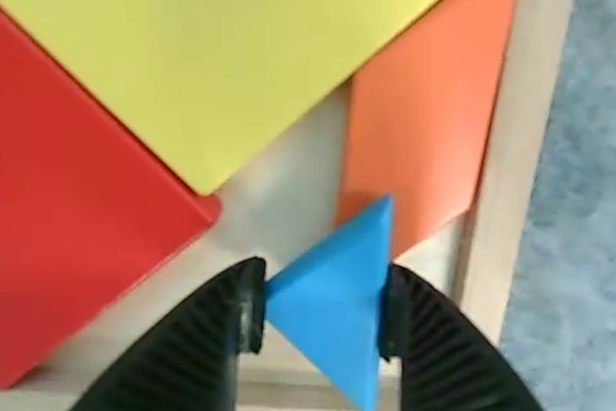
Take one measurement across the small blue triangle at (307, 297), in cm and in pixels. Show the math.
True size ≈ 2.1 cm
Endpoints: (267, 294), (380, 305)
Apparent size = √((380 - 267)² + (305 - 294)²) = 114 px
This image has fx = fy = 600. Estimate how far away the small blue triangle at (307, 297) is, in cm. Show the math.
Distance from the camera = focal length × true size / apparent size = 600 × 2.1 / 114 = 11.1 cm
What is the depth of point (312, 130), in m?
0.116
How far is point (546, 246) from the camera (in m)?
0.127
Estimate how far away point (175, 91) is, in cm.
10.6
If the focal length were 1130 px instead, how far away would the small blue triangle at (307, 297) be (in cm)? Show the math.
Distance from the camera = focal length × true size / apparent size = 1130 × 2.1 / 114 = 20.8 cm
